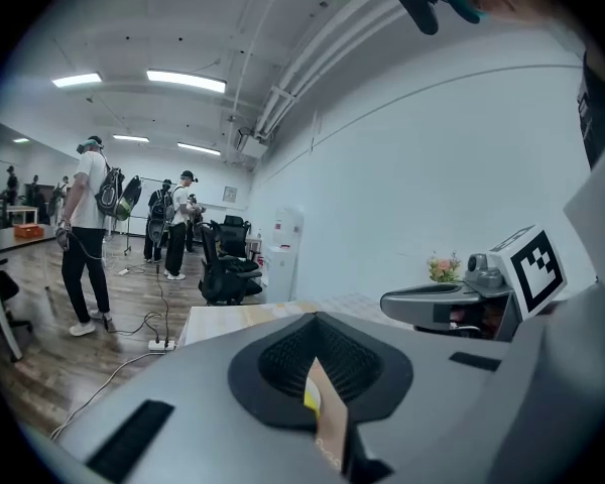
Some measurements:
In the real scene, the spot at pixel column 192, row 278 and the spot at pixel column 370, row 329 are separated by 2.889 m, point to point.
Measured point to point, the spot at pixel column 231, row 223 and the spot at pixel column 351, row 173 are 1.964 m apart.
The spot at pixel column 231, row 223 is at a depth of 2.315 m.
The distance from the camera to the spot at pixel column 351, row 173 exceeds that to the spot at pixel column 370, row 329 by 1.027 m.
With the spot at pixel column 356, row 292 set to zero depth, the spot at pixel column 274, row 258 sits at 0.671 m.
The distance between the camera and the spot at pixel column 192, row 278 comes out to 2.204 m.
The spot at pixel column 292, row 308 has a depth from the camera of 0.622 m.
